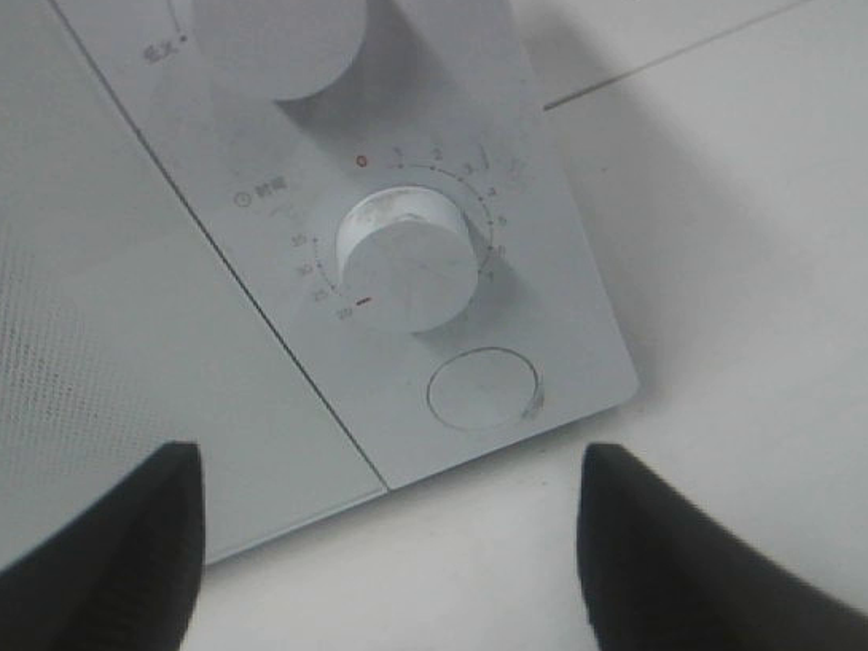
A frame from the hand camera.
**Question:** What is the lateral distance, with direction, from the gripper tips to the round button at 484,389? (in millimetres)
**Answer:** right: 32 millimetres

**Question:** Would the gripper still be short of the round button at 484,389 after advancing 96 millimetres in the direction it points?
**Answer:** yep

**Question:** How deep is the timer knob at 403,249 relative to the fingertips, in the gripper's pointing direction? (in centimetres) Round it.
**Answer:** approximately 9 centimetres

